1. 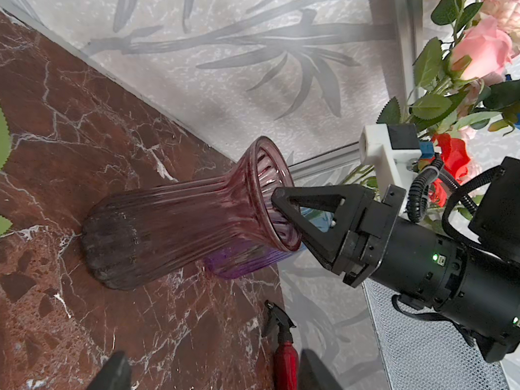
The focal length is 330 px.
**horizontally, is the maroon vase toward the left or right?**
left

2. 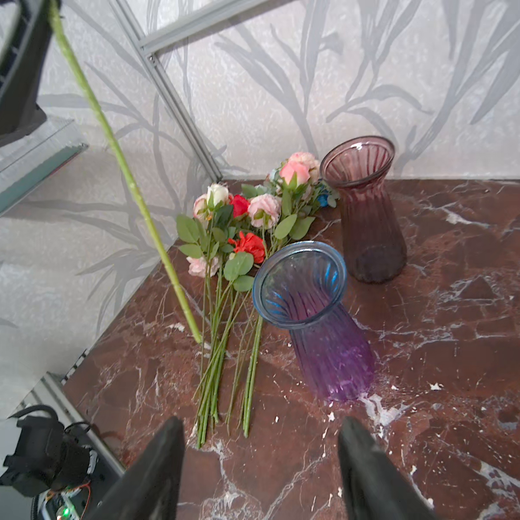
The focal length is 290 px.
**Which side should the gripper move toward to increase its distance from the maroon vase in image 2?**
left

